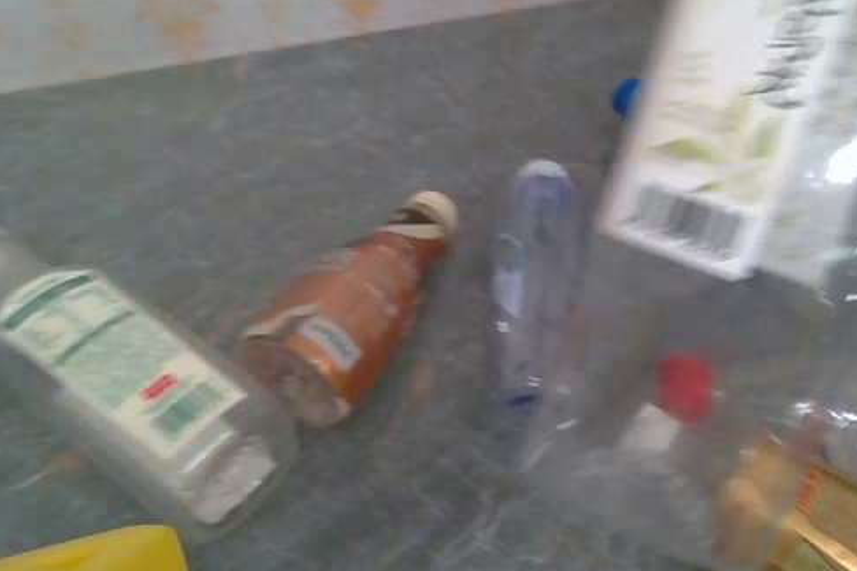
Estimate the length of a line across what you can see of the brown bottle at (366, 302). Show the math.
Actual size ~ 5.5 cm
Opposite edges: (323, 259), (402, 338)
Size in the image = sqrt((402 - 323)**2 + (338 - 259)**2) = 112 px
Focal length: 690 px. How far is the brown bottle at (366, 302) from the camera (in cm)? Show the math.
Distance = focal length * actual size / size in the image = 690 * 5.5 / 112 = 33.9 cm
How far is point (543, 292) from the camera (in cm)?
35.2
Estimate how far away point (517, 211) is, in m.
0.412
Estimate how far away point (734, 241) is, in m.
0.151
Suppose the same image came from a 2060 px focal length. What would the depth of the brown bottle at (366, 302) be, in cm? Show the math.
Distance = focal length * actual size / size in the image = 2060 * 5.5 / 112 = 101.2 cm
